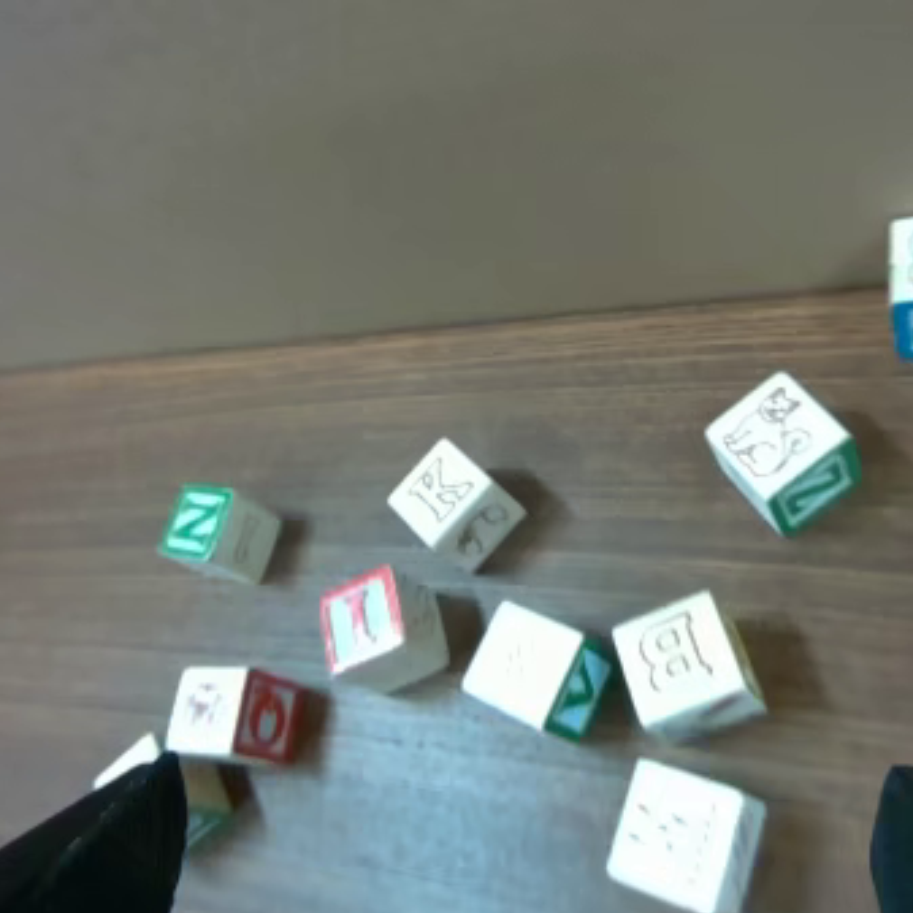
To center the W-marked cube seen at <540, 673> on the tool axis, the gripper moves 0.003 m right and 0.083 m down.
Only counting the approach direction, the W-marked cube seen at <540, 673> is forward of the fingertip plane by 0.136 m.
